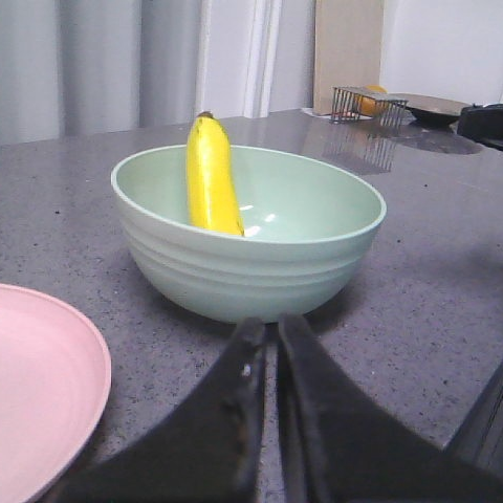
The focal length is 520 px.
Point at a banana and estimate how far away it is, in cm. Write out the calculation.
Location: (213, 203)
Opposite edges: (187, 179), (231, 172)
Apparent size = √((231 - 187)² + (179 - 172)²) = 45 px
True size ≈ 3.7 cm
Distance from the camera = focal length · true size / apparent size = 520 · 3.7 / 45 = 42.8 cm
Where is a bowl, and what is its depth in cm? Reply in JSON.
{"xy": [313, 217], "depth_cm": 45.3}
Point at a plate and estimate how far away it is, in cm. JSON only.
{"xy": [24, 369], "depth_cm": 29.7}
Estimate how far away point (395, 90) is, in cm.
131.9
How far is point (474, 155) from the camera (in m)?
1.024
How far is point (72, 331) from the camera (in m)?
0.311
